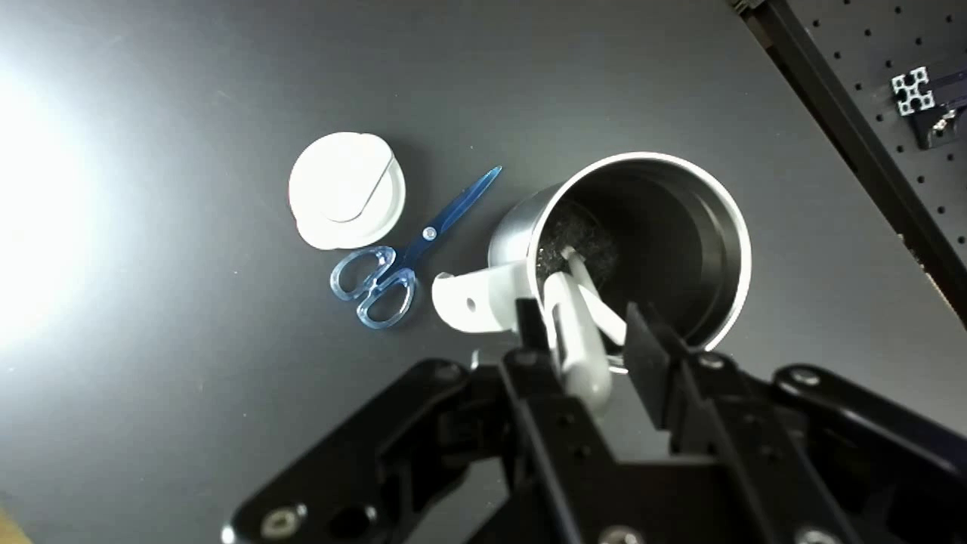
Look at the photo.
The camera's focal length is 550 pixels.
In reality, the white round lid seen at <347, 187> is 8.7 cm wide.
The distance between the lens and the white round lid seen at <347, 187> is 42.0 cm.
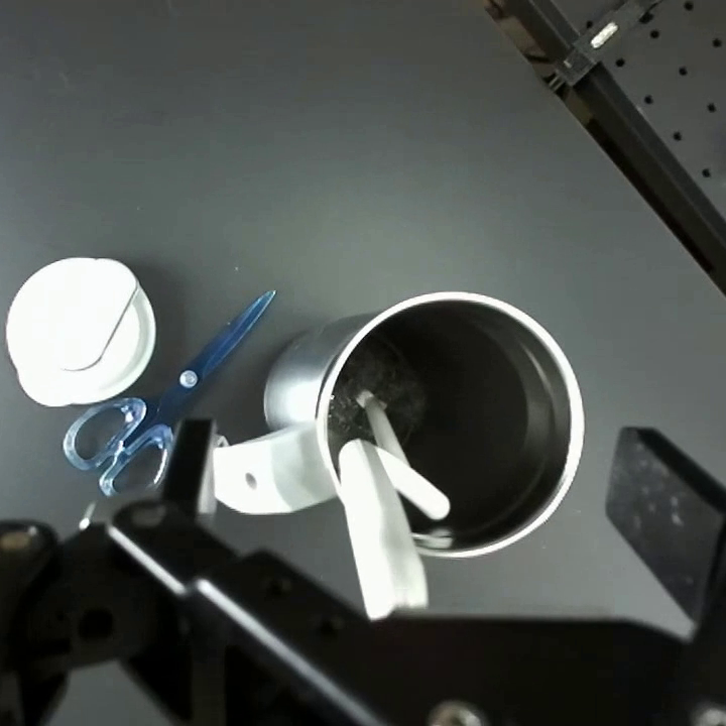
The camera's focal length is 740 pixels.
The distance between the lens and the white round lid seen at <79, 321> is 44.1 cm.
